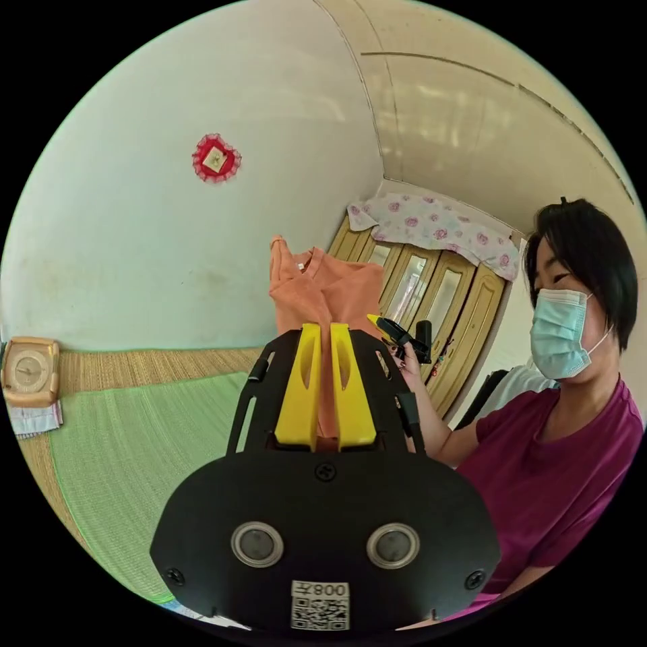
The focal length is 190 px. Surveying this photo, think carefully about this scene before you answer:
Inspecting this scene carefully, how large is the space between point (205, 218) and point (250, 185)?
355 millimetres

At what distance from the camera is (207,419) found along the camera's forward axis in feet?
2.259

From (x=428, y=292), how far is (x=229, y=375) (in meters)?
1.922

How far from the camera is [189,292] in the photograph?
913 millimetres

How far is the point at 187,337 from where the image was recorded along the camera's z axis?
1.016 meters

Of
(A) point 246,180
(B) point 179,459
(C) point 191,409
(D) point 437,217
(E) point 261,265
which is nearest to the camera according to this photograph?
(B) point 179,459

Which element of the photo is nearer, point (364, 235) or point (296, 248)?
point (296, 248)

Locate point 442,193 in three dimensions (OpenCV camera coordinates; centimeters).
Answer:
(182.4, -212.5, 214.6)

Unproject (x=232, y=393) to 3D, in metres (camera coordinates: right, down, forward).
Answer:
(-0.517, 0.358, 0.947)

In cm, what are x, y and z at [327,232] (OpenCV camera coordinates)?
(1.8, -102.9, 185.2)

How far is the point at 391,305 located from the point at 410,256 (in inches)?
22.78

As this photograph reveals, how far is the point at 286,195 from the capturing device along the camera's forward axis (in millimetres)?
1166

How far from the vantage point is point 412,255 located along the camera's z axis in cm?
181.3

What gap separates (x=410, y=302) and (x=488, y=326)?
87.6 cm

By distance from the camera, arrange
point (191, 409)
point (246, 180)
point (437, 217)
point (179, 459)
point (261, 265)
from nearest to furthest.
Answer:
point (179, 459) < point (191, 409) < point (246, 180) < point (261, 265) < point (437, 217)

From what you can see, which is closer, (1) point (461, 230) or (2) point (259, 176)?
(2) point (259, 176)

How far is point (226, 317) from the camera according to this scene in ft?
4.104

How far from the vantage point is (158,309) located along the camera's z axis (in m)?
0.774

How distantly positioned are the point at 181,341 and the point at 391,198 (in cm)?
245.9

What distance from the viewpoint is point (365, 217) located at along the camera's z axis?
1873mm

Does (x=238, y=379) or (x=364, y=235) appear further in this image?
(x=364, y=235)

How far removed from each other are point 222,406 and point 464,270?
2.351 meters

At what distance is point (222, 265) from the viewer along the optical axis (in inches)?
40.83
